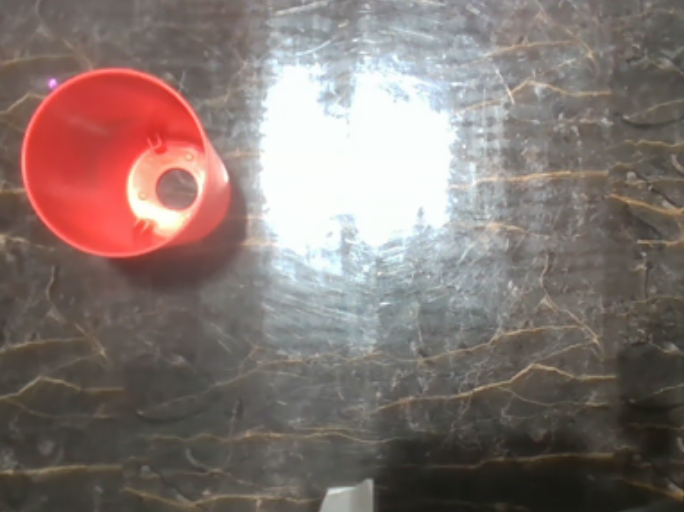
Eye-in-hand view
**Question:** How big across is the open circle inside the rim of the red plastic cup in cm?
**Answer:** 7.0 centimetres

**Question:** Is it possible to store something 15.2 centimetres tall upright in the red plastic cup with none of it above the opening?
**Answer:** No

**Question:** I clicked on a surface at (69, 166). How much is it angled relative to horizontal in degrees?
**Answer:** 85 degrees

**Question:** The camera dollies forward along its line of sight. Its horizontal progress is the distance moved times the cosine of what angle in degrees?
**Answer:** 86 degrees

